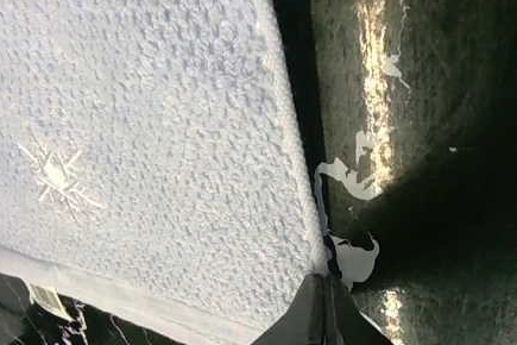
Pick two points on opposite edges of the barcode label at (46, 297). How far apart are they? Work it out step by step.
Physical size ≈ 2.8 cm
Edges: (26, 284), (66, 310)
Size in the image = √((66 − 26)² + (310 − 284)²) = 48 px
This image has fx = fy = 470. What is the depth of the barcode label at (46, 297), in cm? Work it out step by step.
Depth = focal length × physical size ÷ size in the image = 470 × 2.8 ÷ 48 = 27.4 cm
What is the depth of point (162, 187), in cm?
15.8
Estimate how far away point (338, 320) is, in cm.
10.4
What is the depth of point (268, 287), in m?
0.16
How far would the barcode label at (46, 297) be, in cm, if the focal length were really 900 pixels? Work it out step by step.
Depth = focal length × physical size ÷ size in the image = 900 × 2.8 ÷ 48 = 52.5 cm
